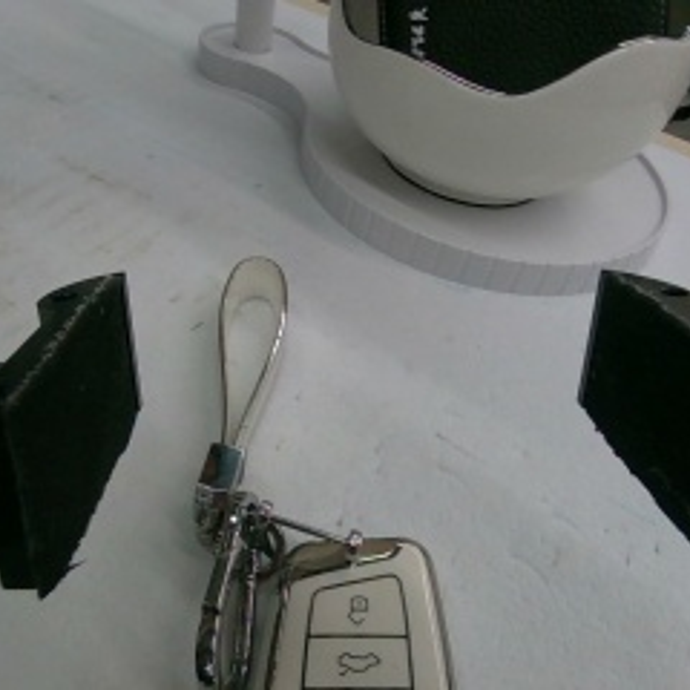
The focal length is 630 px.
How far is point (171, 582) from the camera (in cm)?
14.1
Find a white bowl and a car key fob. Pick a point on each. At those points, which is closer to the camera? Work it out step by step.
White bowl: at (490, 148), depth ≈ 21.0 cm
Car key fob: at (357, 639), depth ≈ 12.3 cm
Depths: 12.3 < 21.0
Closer: car key fob
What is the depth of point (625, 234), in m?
0.251
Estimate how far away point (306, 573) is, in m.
0.135
